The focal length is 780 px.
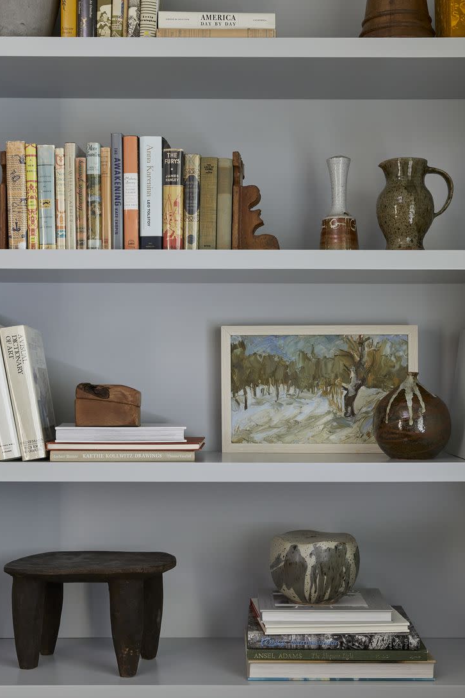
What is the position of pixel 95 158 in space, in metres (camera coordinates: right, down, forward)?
(-0.28, -0.38, 1.57)

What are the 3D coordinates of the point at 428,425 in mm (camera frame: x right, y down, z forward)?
(393, 154, 1565)

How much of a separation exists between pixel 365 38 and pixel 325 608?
44.9 inches

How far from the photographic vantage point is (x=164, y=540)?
1.81 metres

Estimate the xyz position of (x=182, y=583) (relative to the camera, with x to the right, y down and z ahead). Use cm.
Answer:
(-12, 54, 181)

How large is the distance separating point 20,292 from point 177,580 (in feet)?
2.49

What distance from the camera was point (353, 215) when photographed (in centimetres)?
182

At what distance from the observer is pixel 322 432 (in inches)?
70.3

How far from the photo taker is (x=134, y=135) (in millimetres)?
1761

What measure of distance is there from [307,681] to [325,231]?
2.94ft

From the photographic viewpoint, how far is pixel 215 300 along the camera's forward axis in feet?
5.97

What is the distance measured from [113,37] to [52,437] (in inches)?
32.9

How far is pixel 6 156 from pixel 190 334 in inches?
22.2

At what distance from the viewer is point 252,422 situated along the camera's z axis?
1.79 metres

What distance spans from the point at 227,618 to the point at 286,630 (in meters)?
0.30

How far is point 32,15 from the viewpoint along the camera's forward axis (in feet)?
5.21

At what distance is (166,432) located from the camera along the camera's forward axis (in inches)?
61.6

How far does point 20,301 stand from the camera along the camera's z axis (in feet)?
5.98
